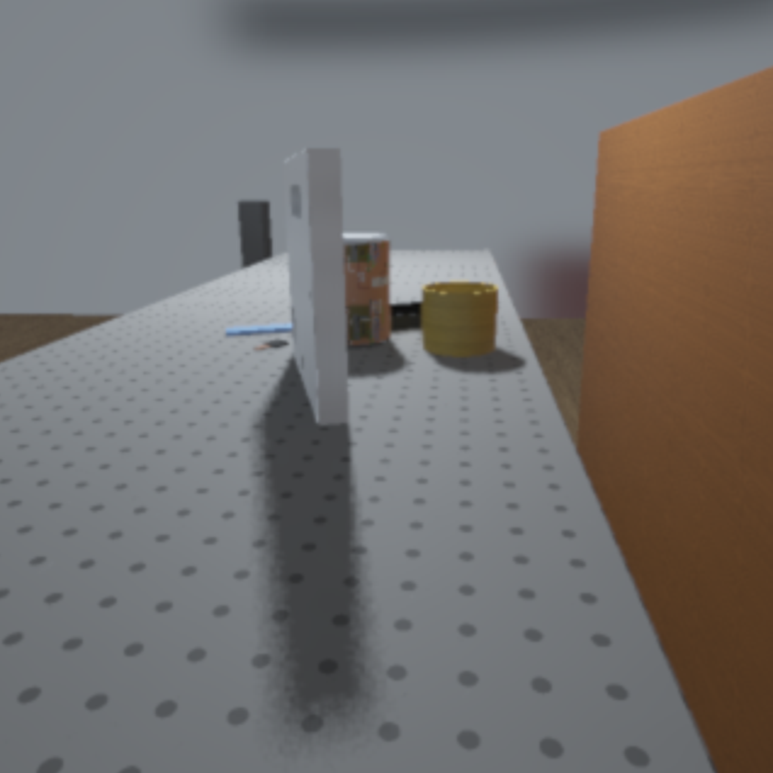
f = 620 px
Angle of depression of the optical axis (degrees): 18
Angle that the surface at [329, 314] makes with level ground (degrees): 90
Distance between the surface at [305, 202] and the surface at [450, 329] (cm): 22.7
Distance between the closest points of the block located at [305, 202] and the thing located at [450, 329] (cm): 10.5
